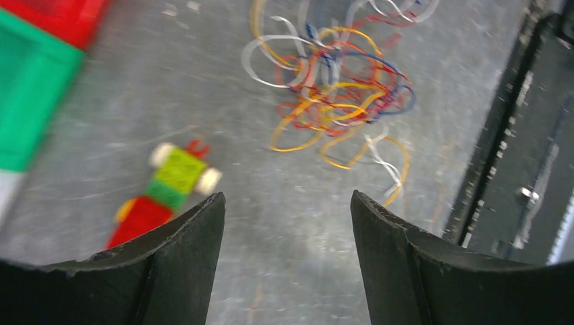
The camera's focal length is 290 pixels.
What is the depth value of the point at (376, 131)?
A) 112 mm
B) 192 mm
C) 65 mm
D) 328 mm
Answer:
D
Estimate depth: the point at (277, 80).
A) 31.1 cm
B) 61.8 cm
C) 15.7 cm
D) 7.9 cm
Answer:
A
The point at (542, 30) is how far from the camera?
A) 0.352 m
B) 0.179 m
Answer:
A
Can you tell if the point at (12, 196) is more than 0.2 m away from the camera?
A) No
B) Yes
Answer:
B
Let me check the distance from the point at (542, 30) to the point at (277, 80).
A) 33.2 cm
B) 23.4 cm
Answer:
A
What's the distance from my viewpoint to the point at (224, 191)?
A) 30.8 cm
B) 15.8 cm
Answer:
A
